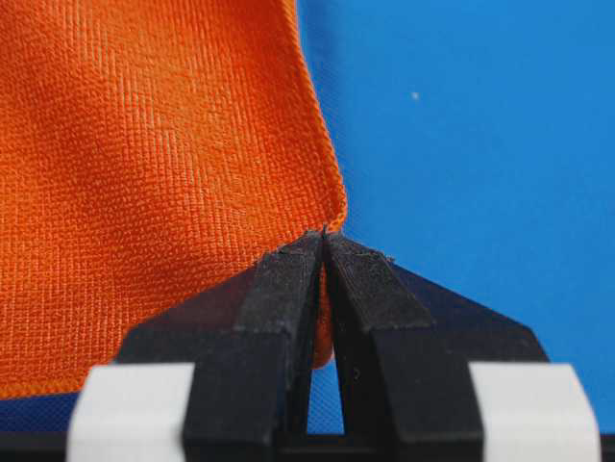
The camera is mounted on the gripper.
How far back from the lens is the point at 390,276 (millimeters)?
109 millimeters or so.
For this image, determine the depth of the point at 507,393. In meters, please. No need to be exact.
It's about 0.07 meters away.
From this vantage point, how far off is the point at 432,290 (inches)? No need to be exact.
Looks like 4 inches.
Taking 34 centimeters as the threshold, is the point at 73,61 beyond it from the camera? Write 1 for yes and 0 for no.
0
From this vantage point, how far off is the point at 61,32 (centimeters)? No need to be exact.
About 17 centimeters from the camera.
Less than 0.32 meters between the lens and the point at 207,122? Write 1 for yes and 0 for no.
1
